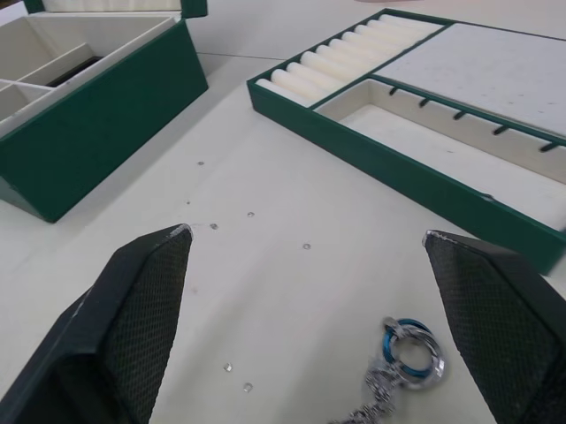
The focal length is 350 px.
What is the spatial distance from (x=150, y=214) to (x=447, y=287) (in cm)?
17.7

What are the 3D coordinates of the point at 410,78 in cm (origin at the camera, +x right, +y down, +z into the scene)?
(8.3, -8.6, 21.7)

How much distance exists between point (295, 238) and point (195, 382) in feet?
0.263

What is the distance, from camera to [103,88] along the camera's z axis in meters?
0.224

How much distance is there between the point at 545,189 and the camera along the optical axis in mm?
171

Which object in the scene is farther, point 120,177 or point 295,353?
point 120,177

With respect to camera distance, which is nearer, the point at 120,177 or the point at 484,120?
the point at 484,120

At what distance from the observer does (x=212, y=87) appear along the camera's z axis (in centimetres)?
30.9

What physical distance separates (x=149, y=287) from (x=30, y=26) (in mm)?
418

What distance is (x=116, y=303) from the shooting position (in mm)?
60

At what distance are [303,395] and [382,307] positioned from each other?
0.048m

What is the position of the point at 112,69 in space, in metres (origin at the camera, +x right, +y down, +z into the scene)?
(-0.111, -0.096, 0.226)

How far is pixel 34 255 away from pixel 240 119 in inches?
6.53

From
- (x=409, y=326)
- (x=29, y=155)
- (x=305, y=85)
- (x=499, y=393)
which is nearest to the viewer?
(x=499, y=393)

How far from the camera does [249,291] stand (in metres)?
0.162

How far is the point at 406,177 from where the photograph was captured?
0.570 ft

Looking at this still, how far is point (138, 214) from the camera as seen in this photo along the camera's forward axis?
0.216 m

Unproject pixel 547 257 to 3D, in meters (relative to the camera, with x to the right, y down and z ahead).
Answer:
(0.107, 0.018, 0.134)

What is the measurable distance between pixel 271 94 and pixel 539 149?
159 millimetres

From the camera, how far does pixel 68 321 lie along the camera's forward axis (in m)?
0.059

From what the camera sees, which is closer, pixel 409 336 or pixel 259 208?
pixel 409 336

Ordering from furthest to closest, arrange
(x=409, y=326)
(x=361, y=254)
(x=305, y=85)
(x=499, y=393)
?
(x=305, y=85), (x=361, y=254), (x=409, y=326), (x=499, y=393)

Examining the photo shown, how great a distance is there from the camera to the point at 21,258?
208 mm
